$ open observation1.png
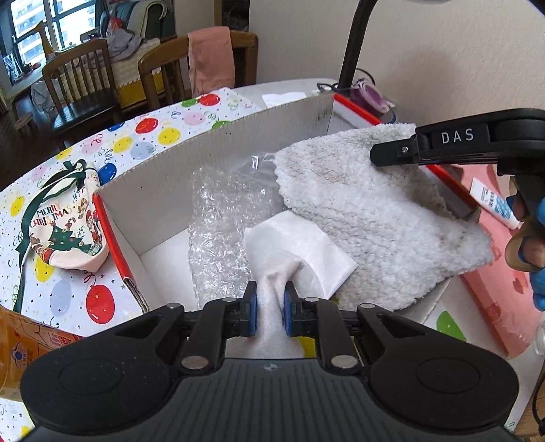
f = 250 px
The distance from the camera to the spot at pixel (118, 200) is 0.189 metres.
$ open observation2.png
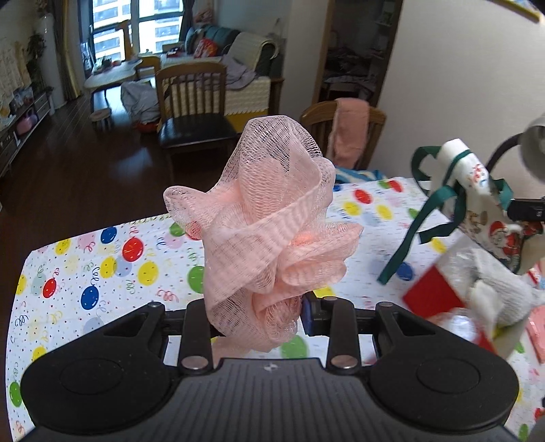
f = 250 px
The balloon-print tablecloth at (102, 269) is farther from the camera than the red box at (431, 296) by 0.051 metres.
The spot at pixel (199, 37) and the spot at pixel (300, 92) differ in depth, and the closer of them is the spot at pixel (300, 92).
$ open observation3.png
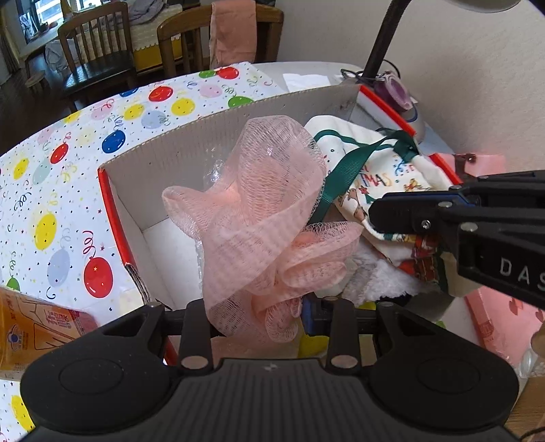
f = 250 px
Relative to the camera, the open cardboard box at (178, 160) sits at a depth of 0.204 metres.
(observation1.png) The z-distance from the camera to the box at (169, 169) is 0.209 metres.
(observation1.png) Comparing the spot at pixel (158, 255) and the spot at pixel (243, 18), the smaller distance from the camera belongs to the spot at pixel (158, 255).
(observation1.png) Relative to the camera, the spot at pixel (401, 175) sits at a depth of 0.171 metres.
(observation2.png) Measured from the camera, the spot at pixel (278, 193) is 0.102 metres away.
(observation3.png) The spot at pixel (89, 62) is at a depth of 1.020 metres.
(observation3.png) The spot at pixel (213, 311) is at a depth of 0.087 metres.
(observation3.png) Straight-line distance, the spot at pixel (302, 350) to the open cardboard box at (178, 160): 0.194 metres.
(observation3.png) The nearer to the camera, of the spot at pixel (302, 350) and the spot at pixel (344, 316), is the spot at pixel (344, 316).
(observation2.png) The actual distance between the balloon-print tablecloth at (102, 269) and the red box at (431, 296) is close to 0.561 metres.
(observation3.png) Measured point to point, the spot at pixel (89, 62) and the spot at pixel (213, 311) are 1.771 metres apart.
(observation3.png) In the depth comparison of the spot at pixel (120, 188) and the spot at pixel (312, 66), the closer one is the spot at pixel (120, 188).
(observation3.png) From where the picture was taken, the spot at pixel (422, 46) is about 0.376 metres away.
